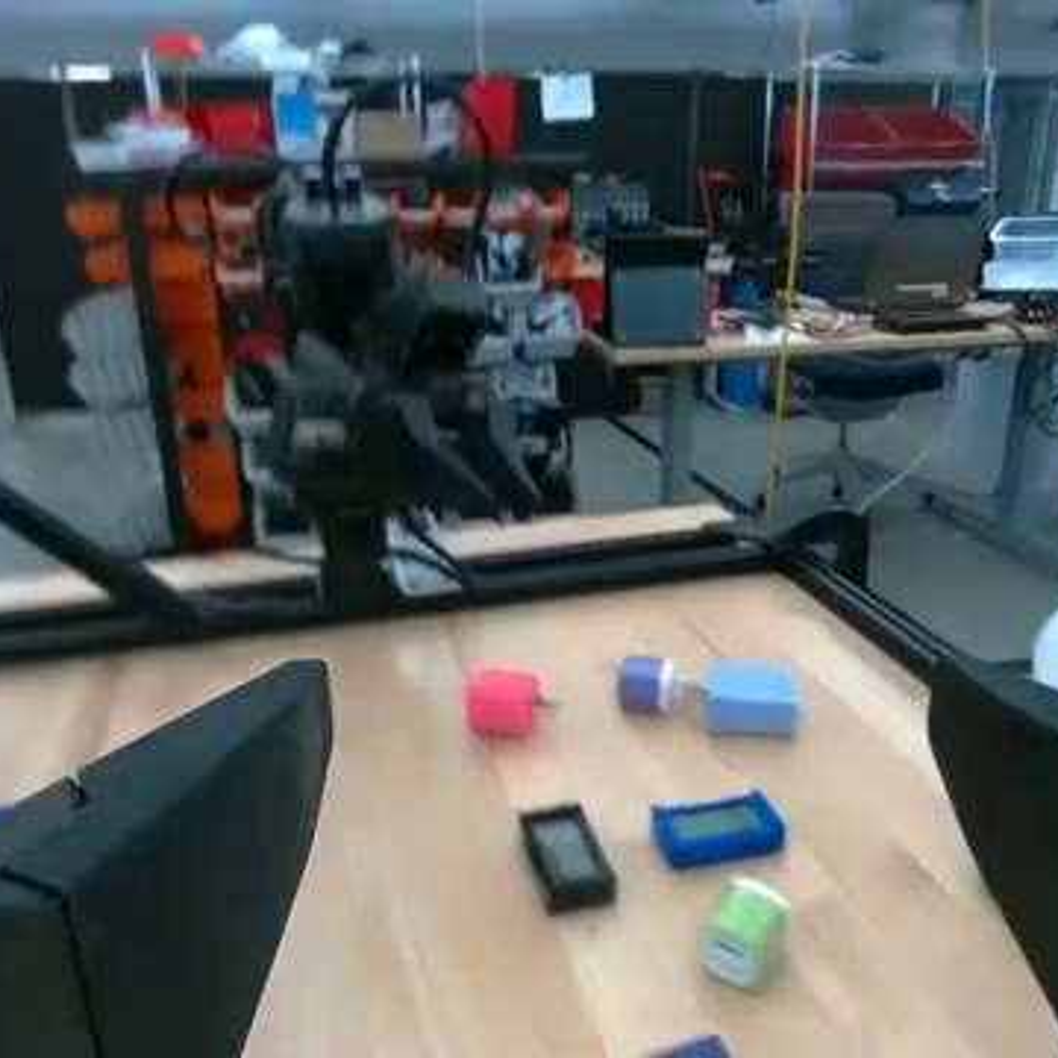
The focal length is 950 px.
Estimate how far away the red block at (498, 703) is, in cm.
59.5
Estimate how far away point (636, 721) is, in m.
0.605
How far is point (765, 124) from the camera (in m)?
4.766
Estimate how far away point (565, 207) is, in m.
2.323
